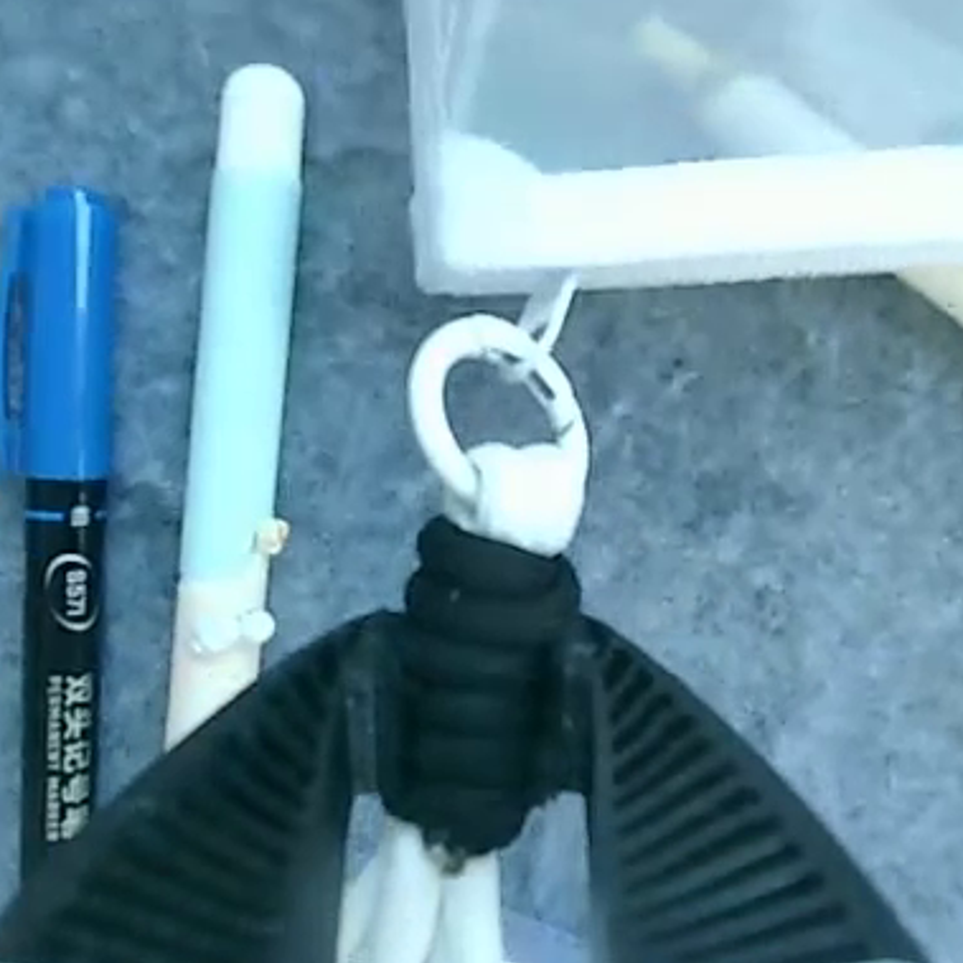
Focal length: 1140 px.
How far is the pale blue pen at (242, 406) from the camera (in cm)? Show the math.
Physical span ≈ 1.3 cm
Edge pixels: (191, 403), (282, 410)
Span in the image = √((282 − 191)² + (410 − 403)²) = 91 px
Distance = focal length × physical span ÷ span in the image = 1140 × 1.3 ÷ 91 = 16.3 cm
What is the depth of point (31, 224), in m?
0.16
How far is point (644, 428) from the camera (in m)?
0.16
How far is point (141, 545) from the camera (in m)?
0.17
